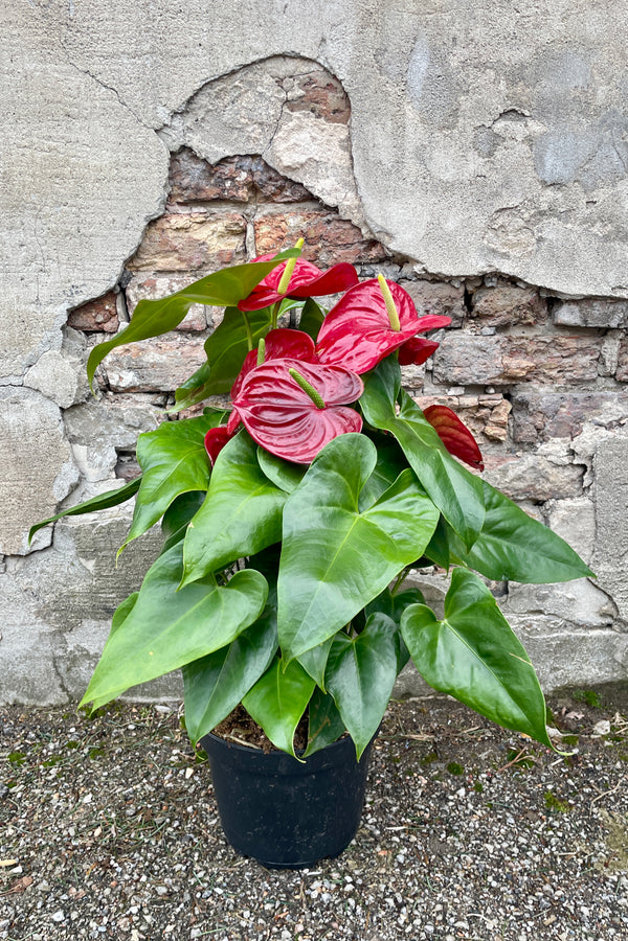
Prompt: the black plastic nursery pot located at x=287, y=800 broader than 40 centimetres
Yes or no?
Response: No.

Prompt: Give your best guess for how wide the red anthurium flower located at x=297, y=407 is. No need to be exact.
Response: The span of the red anthurium flower located at x=297, y=407 from edge to edge is 12 centimetres.

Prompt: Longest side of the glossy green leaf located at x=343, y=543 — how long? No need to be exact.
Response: Physically, the glossy green leaf located at x=343, y=543 is about 20 centimetres in length.

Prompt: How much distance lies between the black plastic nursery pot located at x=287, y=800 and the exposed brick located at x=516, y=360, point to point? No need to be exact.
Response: The distance of the black plastic nursery pot located at x=287, y=800 from the exposed brick located at x=516, y=360 is about 67 centimetres.

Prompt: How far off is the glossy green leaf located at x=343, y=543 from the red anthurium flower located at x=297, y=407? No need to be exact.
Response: The red anthurium flower located at x=297, y=407 and the glossy green leaf located at x=343, y=543 sit about 15 centimetres from each other.

